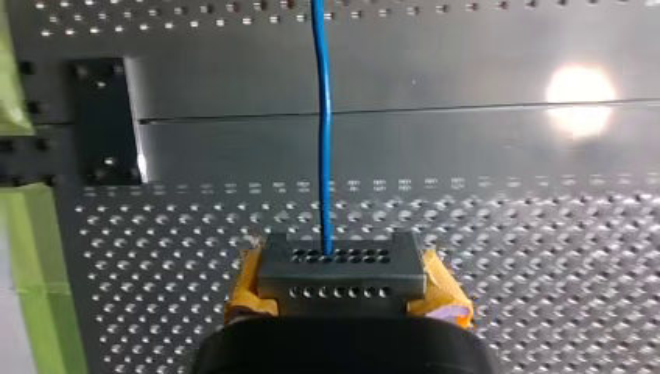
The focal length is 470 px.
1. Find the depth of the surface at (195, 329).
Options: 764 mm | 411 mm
411 mm
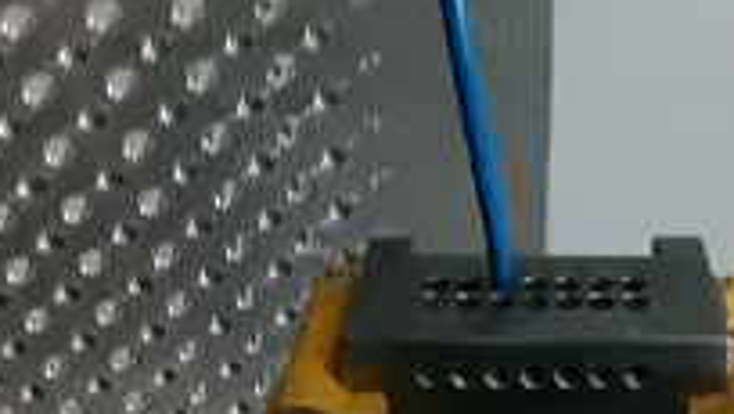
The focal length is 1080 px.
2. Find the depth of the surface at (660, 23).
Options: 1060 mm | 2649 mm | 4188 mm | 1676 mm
1060 mm
